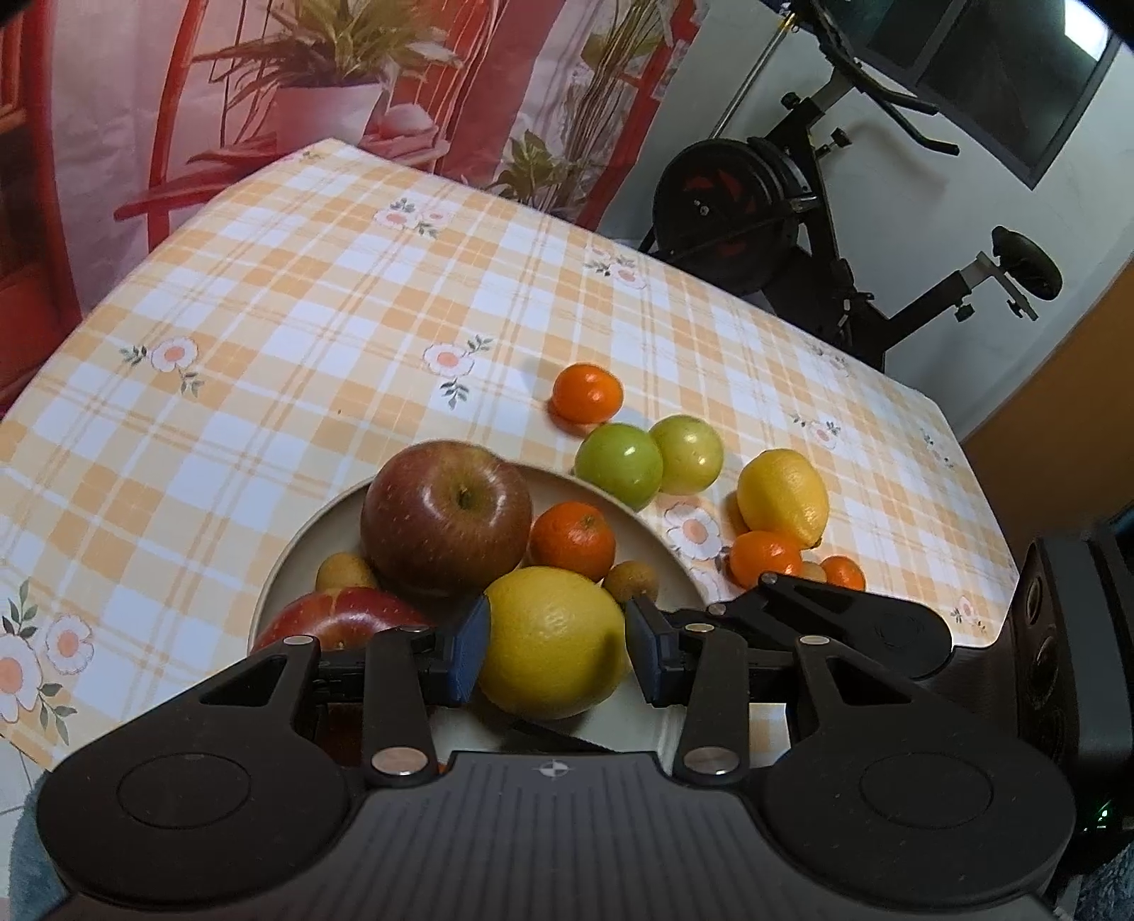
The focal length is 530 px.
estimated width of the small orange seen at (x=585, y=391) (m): 0.041
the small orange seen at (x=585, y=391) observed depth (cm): 29.4
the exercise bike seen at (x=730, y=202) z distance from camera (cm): 123.5
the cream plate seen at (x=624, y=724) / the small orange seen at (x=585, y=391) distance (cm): 17.7
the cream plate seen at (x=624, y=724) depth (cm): 20.9
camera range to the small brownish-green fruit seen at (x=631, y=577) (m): 0.225
